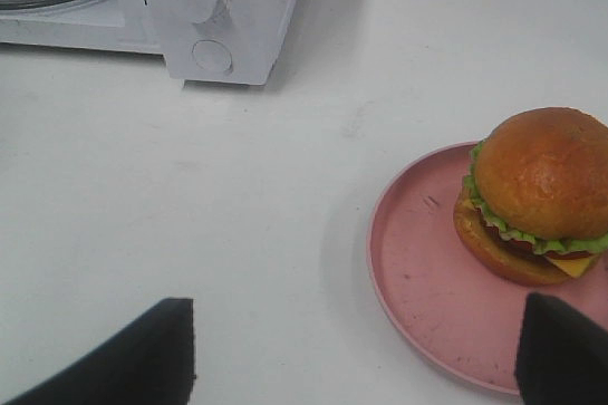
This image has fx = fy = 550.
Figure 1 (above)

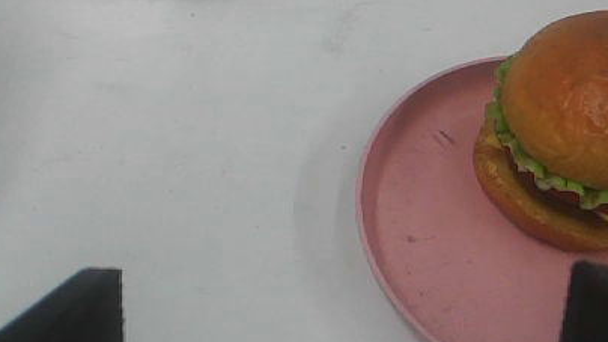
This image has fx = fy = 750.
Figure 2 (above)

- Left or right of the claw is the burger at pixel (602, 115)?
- right
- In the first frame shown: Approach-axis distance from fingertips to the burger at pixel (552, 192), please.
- 21.8 centimetres
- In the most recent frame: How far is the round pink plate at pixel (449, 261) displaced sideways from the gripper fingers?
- right: 6.1 centimetres
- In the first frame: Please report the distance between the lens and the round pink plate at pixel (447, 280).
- 40.2 centimetres
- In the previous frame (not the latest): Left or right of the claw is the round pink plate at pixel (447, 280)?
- right
